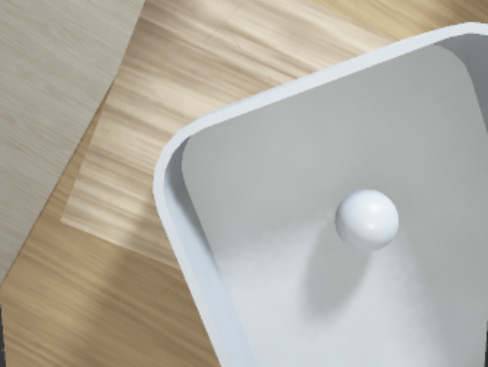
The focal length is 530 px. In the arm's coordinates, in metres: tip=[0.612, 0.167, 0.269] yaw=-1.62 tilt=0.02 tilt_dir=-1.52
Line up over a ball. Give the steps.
Ball: pixel (367, 220)
Spot straight below the gripper: (249, 168)
Error right in the picture ≈ 0.074 m
Error up in the picture ≈ -0.026 m
Picture right, in the arm's axes = (cos(yaw), sin(yaw)) = (cos(-1.62), sin(-1.62)) = (-0.049, -0.999)
Picture up, in the arm's axes = (-sin(yaw), cos(yaw)) = (0.999, -0.049)
Move = error right × picture right + error up × picture up = 0.074 × (-0.049, -0.999) + (-0.026) × (0.999, -0.049) = (-0.030, -0.073) m
Goal = tip + move = (0.612, 0.167) + (-0.030, -0.073) = (0.582, 0.094) m
Length of the move = √((-0.030)² + (-0.073)²) = 0.079 m
Already lined up (within 0.02 m)? 0.079 ≥ 0.02, so no
